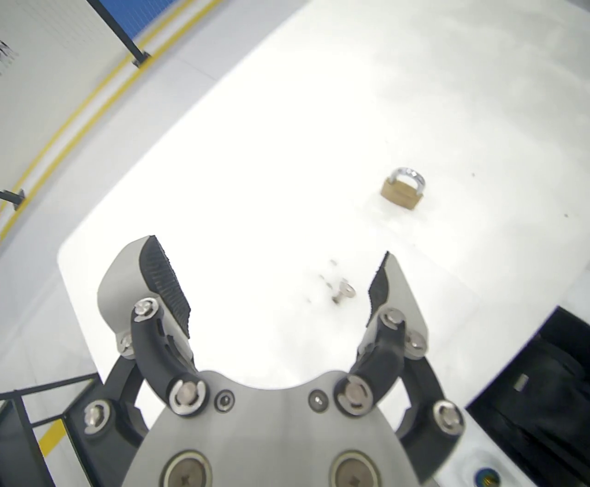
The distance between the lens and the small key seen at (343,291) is 26.4 centimetres.
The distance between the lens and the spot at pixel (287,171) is 32.6 centimetres.
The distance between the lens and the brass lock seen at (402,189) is 24.5 centimetres.
